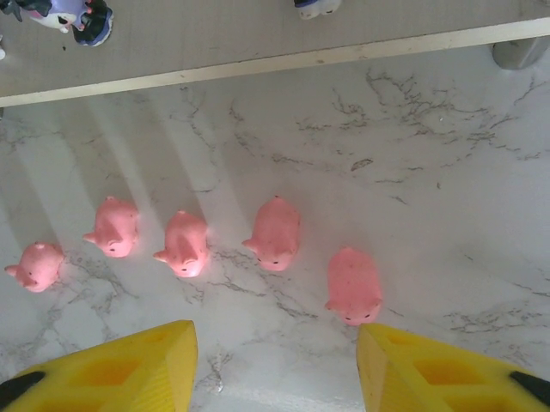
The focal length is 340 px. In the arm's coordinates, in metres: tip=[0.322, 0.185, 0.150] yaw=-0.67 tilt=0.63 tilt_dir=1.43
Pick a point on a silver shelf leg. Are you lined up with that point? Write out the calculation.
Silver shelf leg: pixel (520, 53)
Spot straight below the gripper: (343, 288)
Gap right in the picture ~ 0.097 m
Gap up in the picture ~ 0.132 m
Picture right, in the arm's axes = (cos(yaw), sin(yaw)) = (cos(-0.67), sin(-0.67)) = (0.784, -0.621)
Picture up, in the arm's axes = (-sin(yaw), cos(yaw)) = (0.621, 0.784)
Move = gap right * picture right + gap up * picture up = 0.097 * (0.784, -0.621) + 0.132 * (0.621, 0.784) = (0.158, 0.043) m
New position = tip + move = (0.322, 0.185) + (0.158, 0.043) = (0.480, 0.228) m
Distance to move = sqrt(0.158**2 + 0.043**2) = 0.164 m
Lined up (within 0.02 m)? 0.164 >= 0.02, so no
